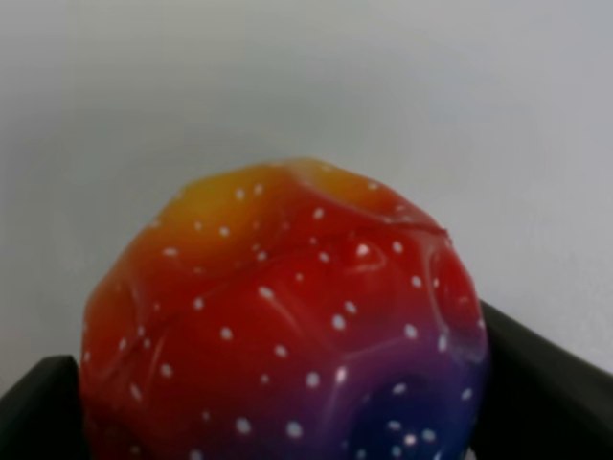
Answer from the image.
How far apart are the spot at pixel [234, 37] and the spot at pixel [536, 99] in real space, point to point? 7.1 centimeters.
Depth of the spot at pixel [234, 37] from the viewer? 13.4 centimeters.
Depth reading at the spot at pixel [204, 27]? 13.5 centimeters.
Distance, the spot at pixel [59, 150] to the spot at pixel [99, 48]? 2.6 centimeters.
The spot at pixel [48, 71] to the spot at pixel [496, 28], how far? 10.4 centimeters.
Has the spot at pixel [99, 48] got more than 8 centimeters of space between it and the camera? Yep.
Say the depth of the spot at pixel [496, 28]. 13.3 centimeters.
